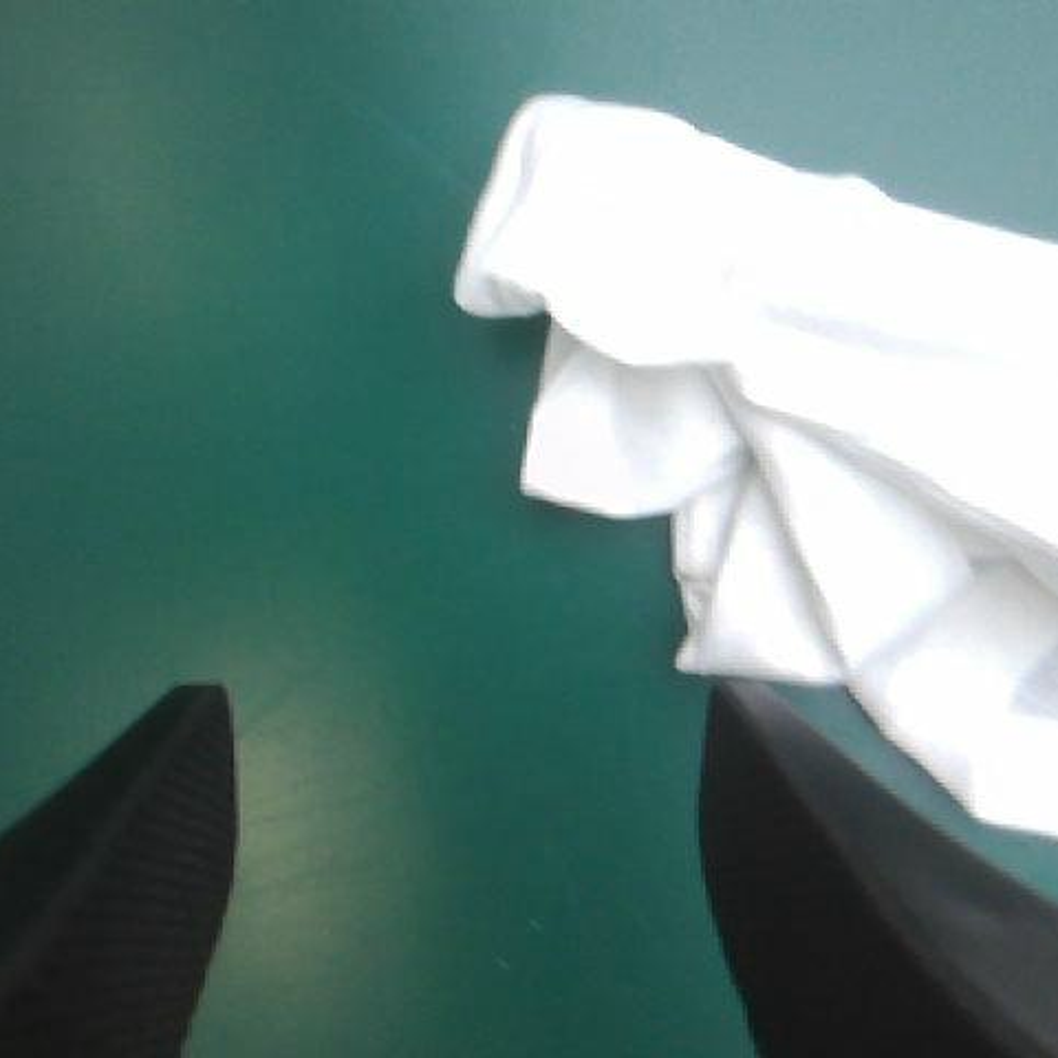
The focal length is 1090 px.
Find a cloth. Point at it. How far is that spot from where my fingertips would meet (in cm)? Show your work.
Where the fingertips would meet: pixel (479, 761), depth ≈ 12.0 cm
Cloth: pixel (898, 417), depth ≈ 24.7 cm
Forward = object depth − fingertip depth = 24.7 − 12.0 = 12.7 cm
Right of the fingertips ≈ 9.6 cm
Down from the fingertips ≈ -4.4 cm
Total distance = √(forward² + right² + down²) = √(12.7² + 9.6² + (-4.4)²) = 16.5 cm
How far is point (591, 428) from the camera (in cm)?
27.3
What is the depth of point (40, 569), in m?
0.32
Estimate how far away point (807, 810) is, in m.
0.09
